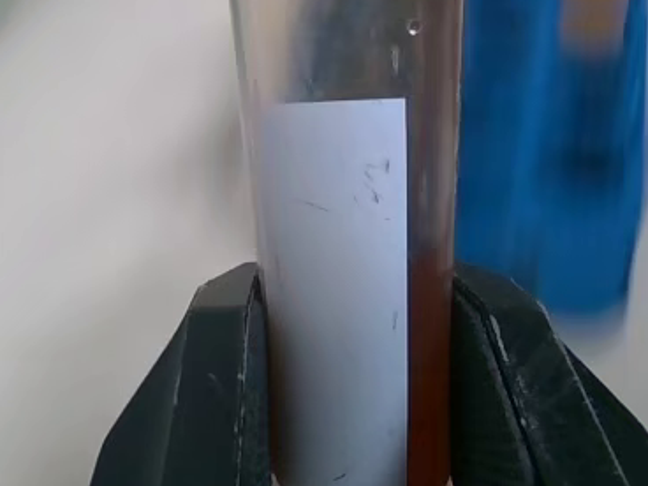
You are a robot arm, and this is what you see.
The tube at [342, 240] is how far from the camera?
7.4 centimetres
Give me the range from the camera to the point at [127, 460].
6.2 centimetres
For this image, is the point at [583, 73] less than 40 centimetres away from the camera?
yes
From the camera, how far is the point at [368, 451]?
8.0 centimetres
How far is the point at [368, 451] away from the tube at [342, 240]?
2.5 centimetres
